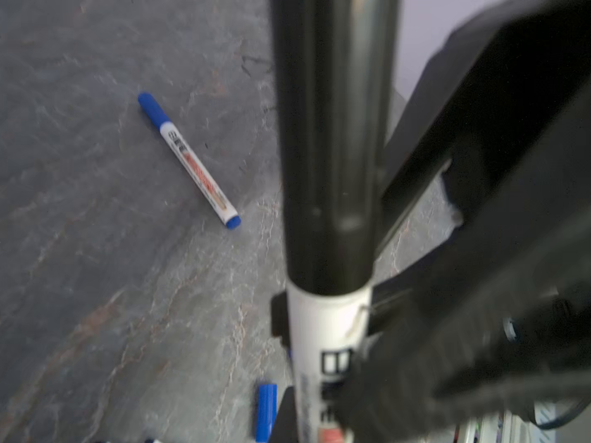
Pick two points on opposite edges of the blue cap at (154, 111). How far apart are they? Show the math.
Actual size: about 3.3 cm
Edge pixels: (140, 93), (163, 123)
Apparent size = sqrt((163 - 140)^2 + (123 - 93)^2) = 38 px
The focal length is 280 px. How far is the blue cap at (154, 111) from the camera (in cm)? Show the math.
Depth = focal length * actual size / apparent size = 280 * 3.3 / 38 = 24.3 cm
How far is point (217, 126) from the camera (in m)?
0.283
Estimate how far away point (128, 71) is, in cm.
26.1
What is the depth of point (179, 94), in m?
0.278
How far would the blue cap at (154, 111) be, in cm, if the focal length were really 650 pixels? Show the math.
Depth = focal length * actual size / apparent size = 650 * 3.3 / 38 = 56.4 cm
